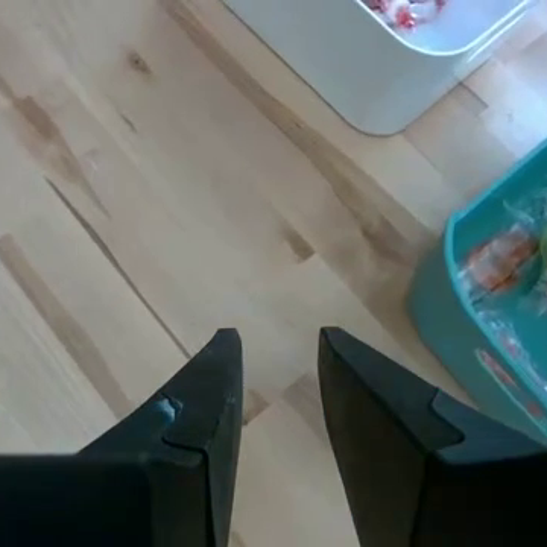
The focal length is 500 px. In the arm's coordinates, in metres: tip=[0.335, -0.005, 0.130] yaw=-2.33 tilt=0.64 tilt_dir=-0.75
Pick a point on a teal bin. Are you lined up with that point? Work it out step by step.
Teal bin: at (447, 304)
Where the gripper would land if it went straight down: (267, 388)
Offset right in the image ~ 0.072 m
Offset up in the image ~ 0.031 m
Image right, in the arm's axes = (cos(yaw), sin(yaw)) = (cos(-2.33), sin(-2.33)) = (-0.688, -0.725)
Image up, in the arm's axes = (-sin(yaw), cos(yaw)) = (0.725, -0.688)
Move = offset right * image right + offset up * image up = 0.072 * (-0.688, -0.725) + 0.031 * (0.725, -0.688) = (-0.027, -0.074) m
New position = tip + move = (0.335, -0.005) + (-0.027, -0.074) = (0.308, -0.079) m
Distance to move = sqrt((-0.027)**2 + (-0.074)**2) = 0.079 m
Lined up (within 0.02 m)? 0.079 >= 0.02, so no
